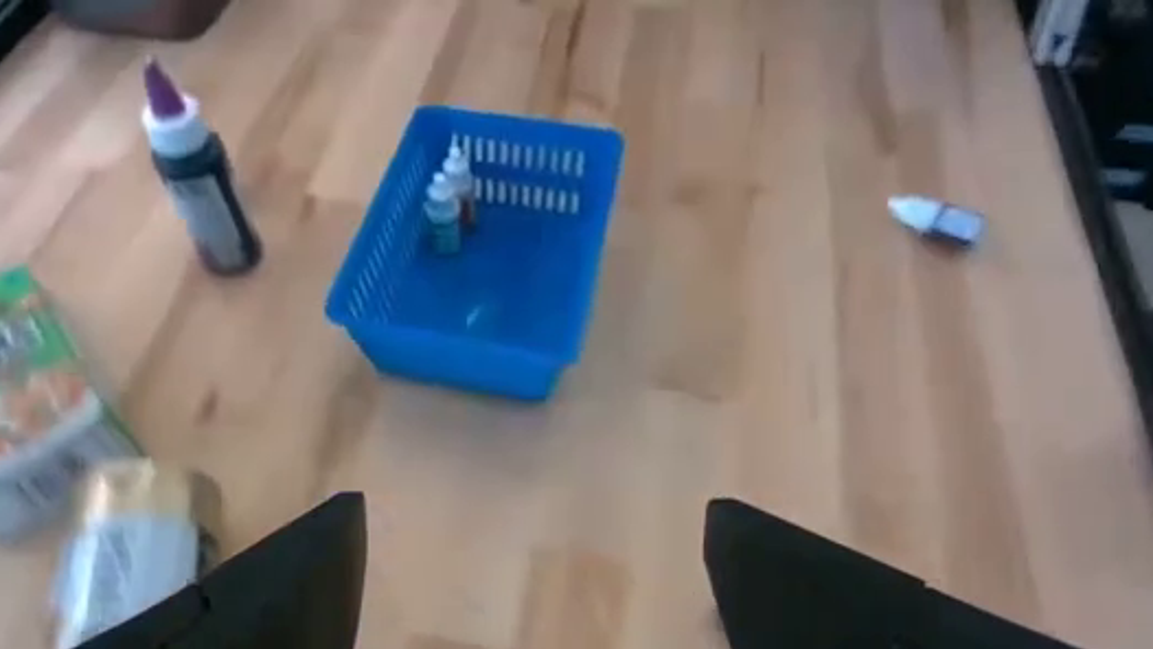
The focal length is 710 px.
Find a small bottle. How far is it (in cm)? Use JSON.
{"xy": [187, 145], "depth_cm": 33.2}
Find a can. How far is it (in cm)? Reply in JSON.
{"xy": [143, 549], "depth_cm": 25.8}
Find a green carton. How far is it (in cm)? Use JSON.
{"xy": [7, 413], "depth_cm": 30.7}
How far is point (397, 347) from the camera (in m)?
0.322
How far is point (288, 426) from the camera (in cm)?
34.9
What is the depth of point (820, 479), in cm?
32.5
